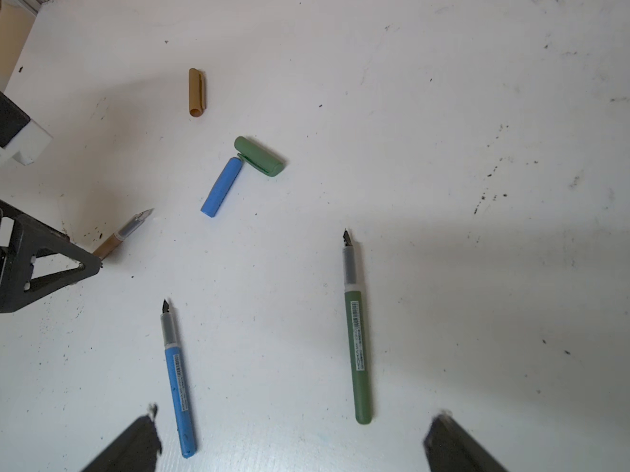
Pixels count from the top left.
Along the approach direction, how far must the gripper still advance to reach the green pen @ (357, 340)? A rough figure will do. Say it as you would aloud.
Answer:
ten centimetres
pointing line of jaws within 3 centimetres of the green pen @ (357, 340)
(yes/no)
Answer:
no
